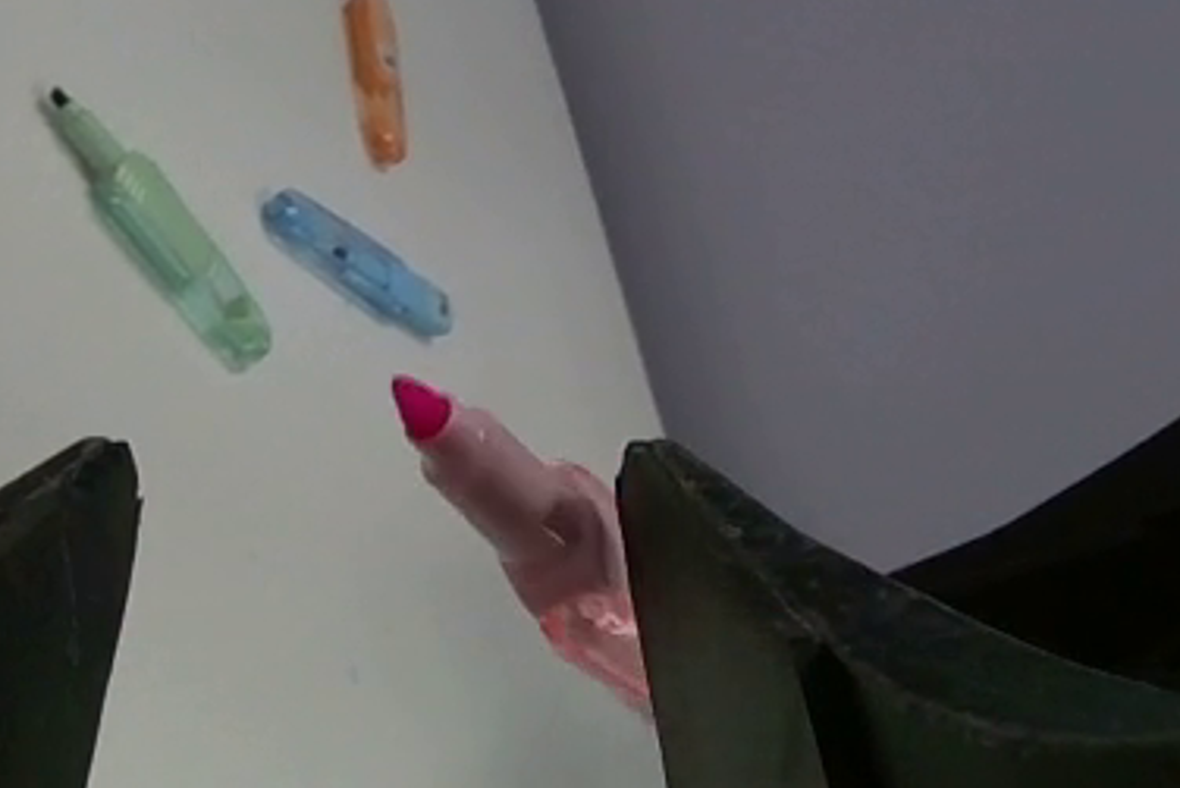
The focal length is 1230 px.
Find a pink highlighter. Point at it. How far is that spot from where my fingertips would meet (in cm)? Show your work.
Where the fingertips would meet: at (374, 461), depth ≈ 14.9 cm
Pink highlighter: at (544, 513), depth ≈ 15.5 cm
Forward = object depth - fingertip depth = 15.5 - 14.9 = 0.6 cm
Right of the fingertips ≈ 2.1 cm
Down from the fingertips ≈ 0.7 cm
Total distance = √(forward² + right² + down²) = √(0.6² + 2.1² + 0.7²) = 2.3 cm
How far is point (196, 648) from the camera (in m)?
0.390
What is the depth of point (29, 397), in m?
0.363
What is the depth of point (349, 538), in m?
0.474
